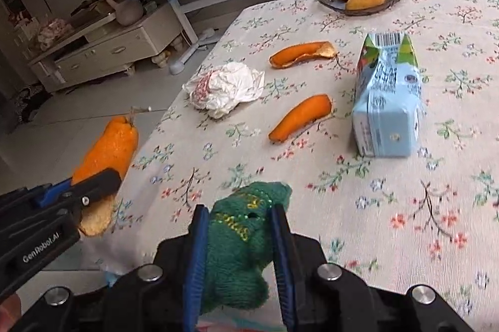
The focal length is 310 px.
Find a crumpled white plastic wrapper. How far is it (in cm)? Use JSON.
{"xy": [225, 89], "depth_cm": 32.1}
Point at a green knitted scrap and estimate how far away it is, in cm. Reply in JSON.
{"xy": [245, 245], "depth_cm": 10.8}
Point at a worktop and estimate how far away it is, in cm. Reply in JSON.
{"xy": [491, 205], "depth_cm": 14.7}
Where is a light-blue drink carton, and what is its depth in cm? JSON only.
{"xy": [388, 104], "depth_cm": 18.8}
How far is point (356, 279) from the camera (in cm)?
7.2
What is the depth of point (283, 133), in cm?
26.6
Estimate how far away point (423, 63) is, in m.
0.273
